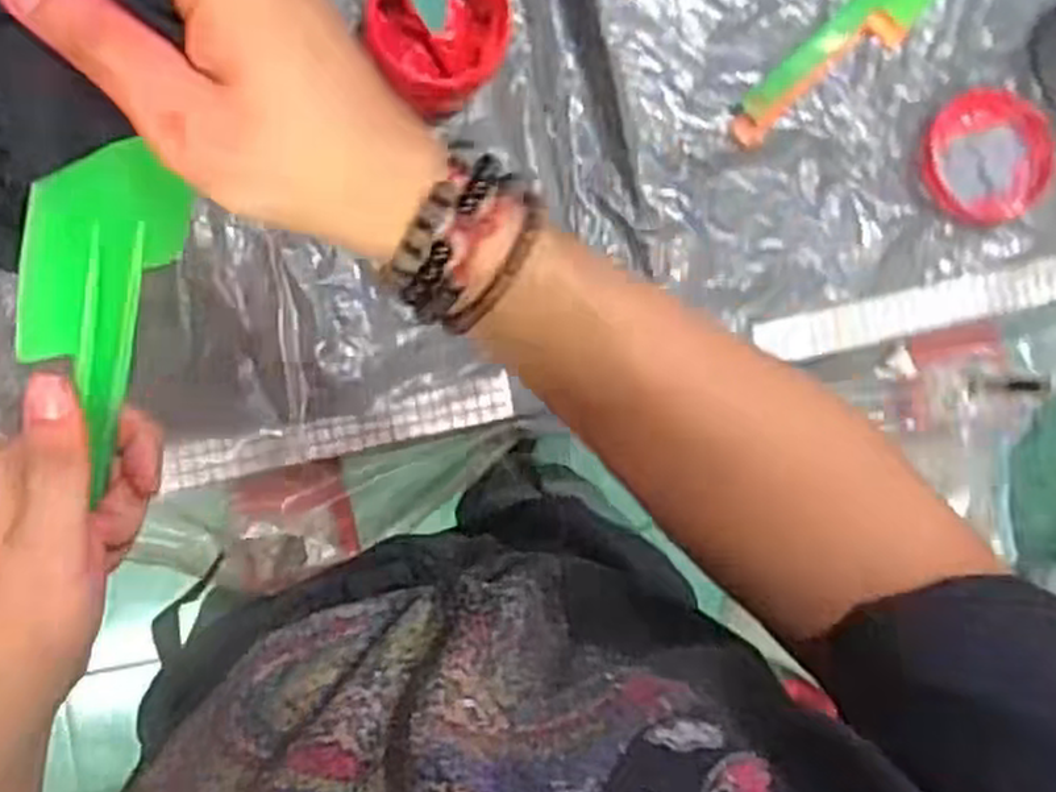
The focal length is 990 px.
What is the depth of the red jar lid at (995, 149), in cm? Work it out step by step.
Opposite edges: (986, 86), (986, 229)
Physical size ≈ 10.2 cm
Size in pixels = 229 - 86 = 143 px
Depth = focal length * physical size / size in pixels = 990 * 10.2 / 143 = 70.6 cm
